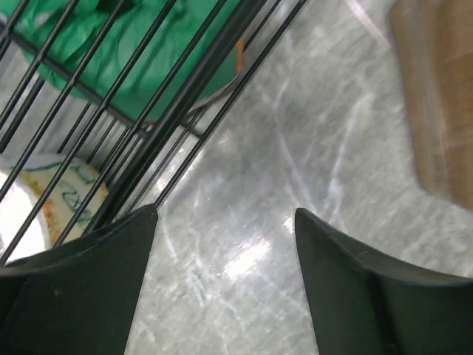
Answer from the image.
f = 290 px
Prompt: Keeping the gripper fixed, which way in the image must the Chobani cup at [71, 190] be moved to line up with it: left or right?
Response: right

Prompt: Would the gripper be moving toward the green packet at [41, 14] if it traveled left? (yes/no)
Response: yes

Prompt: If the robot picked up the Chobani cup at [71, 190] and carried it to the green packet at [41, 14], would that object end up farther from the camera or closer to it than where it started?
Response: closer

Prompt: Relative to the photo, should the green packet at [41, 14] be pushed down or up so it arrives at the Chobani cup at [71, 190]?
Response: down

